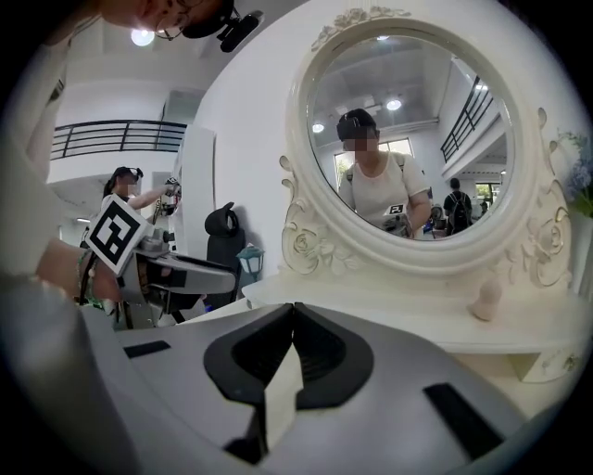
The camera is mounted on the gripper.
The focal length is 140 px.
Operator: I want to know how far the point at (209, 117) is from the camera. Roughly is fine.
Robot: 46 in.
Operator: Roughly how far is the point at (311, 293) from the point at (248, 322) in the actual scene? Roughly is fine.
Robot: 10 in.
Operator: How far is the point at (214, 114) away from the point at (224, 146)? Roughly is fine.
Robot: 29 in.
